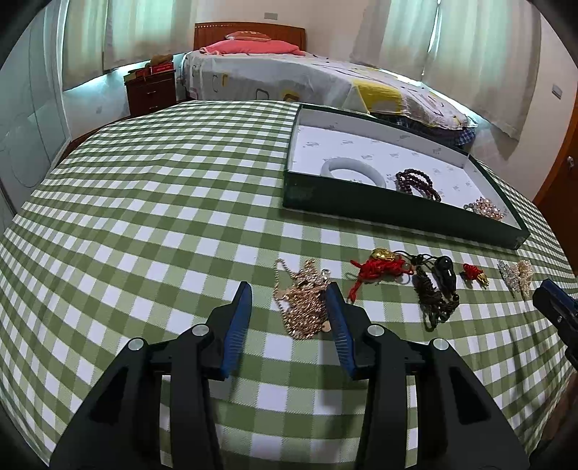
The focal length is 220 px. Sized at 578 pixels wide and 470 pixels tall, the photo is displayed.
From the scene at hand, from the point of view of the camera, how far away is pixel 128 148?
0.806 feet

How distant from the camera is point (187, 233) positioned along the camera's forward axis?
0.507 feet

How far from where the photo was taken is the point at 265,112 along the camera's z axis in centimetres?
35.2

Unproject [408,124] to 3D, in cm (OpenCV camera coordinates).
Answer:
(41.1, -37.8, 62.4)

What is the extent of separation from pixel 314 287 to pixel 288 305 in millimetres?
21

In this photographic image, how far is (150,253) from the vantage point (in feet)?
0.45

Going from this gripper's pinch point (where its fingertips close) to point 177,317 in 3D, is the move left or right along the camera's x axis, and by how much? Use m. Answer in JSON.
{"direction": "left", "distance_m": 0.065}

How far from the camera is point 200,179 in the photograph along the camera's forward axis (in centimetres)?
20.1

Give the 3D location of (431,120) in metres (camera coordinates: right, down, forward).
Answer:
(0.596, -0.473, 0.706)

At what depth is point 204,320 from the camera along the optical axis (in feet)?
0.37

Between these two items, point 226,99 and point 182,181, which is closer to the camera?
point 182,181

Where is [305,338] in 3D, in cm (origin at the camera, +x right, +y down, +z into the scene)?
(0.9, 5.8, 11.4)

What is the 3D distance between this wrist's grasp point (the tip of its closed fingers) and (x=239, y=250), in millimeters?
45

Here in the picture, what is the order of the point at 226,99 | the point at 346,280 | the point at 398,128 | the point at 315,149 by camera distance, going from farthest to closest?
the point at 226,99, the point at 398,128, the point at 315,149, the point at 346,280

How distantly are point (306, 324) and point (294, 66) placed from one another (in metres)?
0.72

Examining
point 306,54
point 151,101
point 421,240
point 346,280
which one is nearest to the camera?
point 346,280

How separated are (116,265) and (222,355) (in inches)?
4.78

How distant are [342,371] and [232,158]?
224 mm

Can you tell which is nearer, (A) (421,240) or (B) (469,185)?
(A) (421,240)

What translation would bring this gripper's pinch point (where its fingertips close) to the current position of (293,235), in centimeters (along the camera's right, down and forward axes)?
(0.4, -3.3, 3.4)

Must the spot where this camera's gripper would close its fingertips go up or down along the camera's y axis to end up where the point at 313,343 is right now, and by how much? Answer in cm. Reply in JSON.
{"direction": "down", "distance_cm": 2.6}

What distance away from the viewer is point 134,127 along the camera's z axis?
30.4cm

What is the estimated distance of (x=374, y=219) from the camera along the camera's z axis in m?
0.18

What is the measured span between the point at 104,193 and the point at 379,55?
2.18 m

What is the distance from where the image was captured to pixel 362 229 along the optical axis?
0.581 feet

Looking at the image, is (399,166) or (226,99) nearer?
(399,166)

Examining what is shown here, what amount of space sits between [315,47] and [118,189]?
287.2cm
